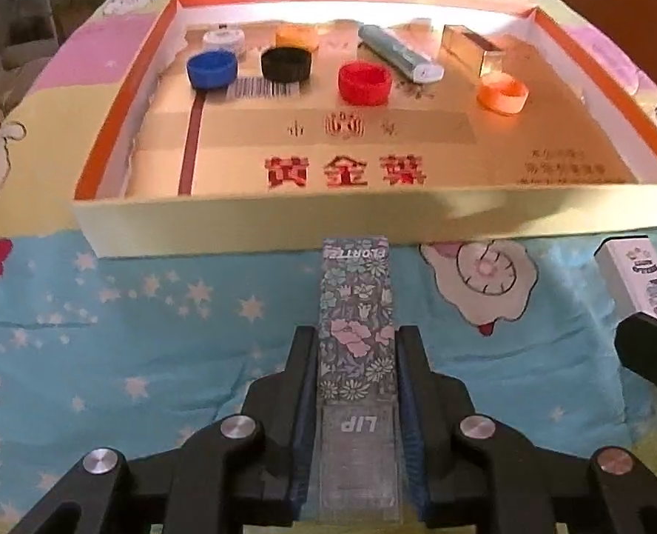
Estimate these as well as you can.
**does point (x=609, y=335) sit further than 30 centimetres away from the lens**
No

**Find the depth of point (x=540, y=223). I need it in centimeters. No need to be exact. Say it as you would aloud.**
Eighteen centimetres

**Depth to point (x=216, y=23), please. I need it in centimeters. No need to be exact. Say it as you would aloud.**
Thirty centimetres

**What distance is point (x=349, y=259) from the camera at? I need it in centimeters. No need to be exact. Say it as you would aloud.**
Thirteen centimetres

